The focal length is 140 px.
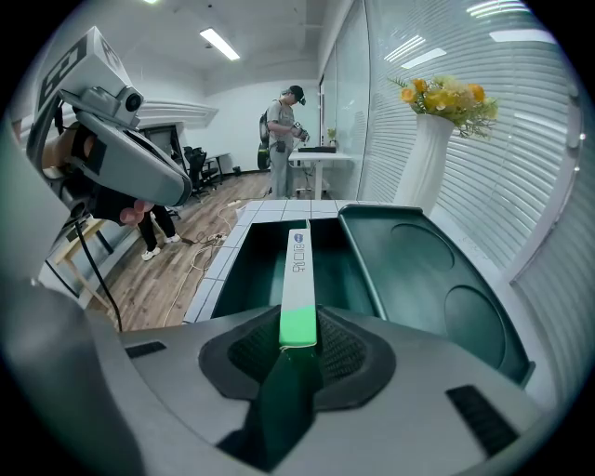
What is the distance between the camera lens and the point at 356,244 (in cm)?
13.7

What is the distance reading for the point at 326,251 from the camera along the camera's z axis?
21.7 cm

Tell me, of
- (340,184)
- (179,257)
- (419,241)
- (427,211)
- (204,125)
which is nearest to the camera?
(419,241)

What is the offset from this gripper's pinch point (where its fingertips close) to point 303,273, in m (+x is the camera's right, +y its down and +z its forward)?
(0.010, -0.024, 0.002)

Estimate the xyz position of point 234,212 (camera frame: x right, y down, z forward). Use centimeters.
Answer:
(-99.0, -38.2, 203.5)

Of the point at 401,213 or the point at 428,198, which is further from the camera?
the point at 428,198

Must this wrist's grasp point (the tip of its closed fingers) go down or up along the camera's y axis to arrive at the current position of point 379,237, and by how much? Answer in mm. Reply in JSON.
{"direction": "up", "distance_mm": 53}

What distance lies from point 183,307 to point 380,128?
186.0cm

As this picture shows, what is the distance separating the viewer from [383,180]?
2.506 ft

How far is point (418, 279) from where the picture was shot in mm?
100

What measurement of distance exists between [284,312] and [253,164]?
4286mm

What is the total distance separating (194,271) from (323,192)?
2.280 metres

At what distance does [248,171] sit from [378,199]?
3.904m

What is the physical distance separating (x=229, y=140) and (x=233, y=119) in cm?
59.2

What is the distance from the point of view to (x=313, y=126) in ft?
9.672

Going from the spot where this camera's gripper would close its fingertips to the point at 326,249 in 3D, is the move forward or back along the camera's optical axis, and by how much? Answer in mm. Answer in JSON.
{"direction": "forward", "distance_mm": 111}

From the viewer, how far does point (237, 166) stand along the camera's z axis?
11.904 feet

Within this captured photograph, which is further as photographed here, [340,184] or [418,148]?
[340,184]

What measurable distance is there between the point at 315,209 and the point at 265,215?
123mm

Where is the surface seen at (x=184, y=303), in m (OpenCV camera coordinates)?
(-0.895, 0.518, 0.860)

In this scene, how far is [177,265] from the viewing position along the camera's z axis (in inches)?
45.59

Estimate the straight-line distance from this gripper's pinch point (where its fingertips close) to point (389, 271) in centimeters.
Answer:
8.8

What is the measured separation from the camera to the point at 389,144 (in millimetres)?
642

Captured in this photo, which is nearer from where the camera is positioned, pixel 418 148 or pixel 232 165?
pixel 418 148

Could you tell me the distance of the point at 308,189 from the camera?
2483 mm

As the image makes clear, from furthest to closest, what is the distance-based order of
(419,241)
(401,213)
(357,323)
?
(401,213) > (419,241) > (357,323)

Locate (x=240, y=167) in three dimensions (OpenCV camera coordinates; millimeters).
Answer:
(-1698, -2007, 3651)
